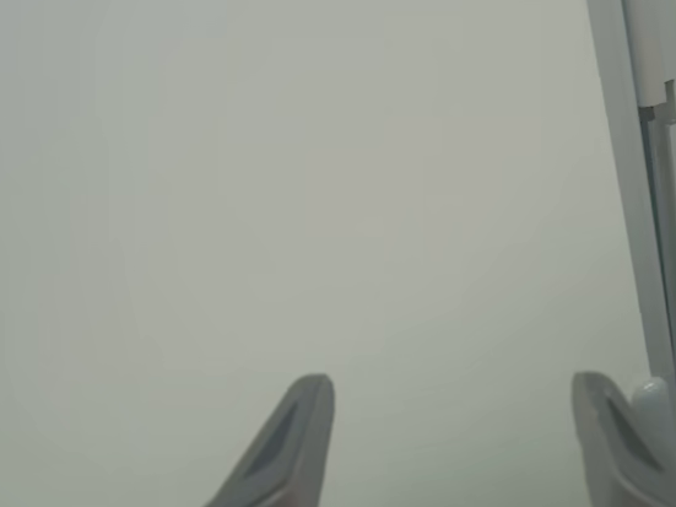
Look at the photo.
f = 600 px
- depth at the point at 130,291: 43.6 cm
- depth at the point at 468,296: 48.0 cm
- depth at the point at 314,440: 9.1 cm
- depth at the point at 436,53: 43.2 cm
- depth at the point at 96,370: 44.4 cm
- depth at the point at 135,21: 40.1 cm
